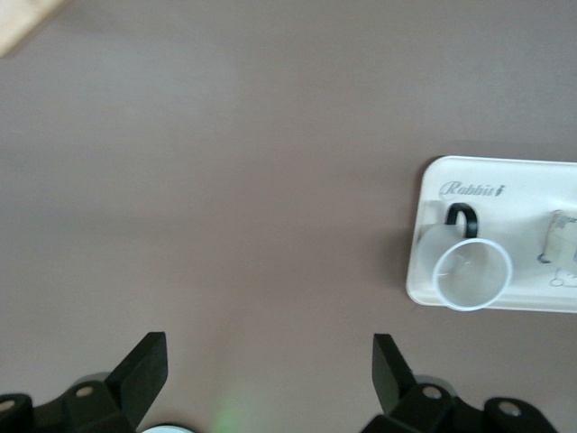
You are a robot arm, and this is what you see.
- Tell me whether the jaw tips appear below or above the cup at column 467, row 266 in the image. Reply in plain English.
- In the image, the jaw tips are below the cup at column 467, row 266.
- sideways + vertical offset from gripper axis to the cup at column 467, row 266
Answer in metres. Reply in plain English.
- You'd move 0.267 metres to the right and 0.035 metres down.
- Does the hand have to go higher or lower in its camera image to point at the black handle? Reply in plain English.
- Go up to aim at the black handle.
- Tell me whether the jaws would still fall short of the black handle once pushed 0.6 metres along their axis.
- no
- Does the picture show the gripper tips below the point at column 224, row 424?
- No.
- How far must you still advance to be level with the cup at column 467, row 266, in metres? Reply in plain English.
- Approx. 0.343 metres.
